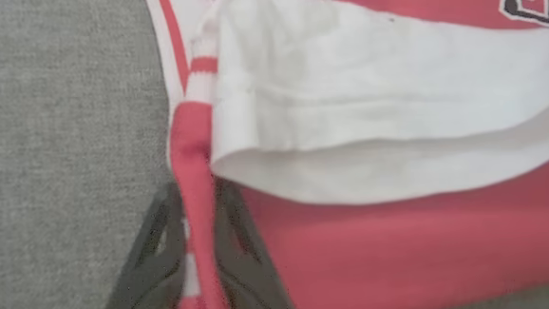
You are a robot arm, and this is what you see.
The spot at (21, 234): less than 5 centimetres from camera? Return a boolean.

false

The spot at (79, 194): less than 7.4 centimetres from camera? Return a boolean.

false

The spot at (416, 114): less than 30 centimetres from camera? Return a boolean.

true

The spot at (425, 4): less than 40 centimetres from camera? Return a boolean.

true

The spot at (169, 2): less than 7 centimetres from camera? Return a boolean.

false

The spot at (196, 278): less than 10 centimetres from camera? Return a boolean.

true

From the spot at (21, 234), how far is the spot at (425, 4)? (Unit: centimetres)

16.4 centimetres

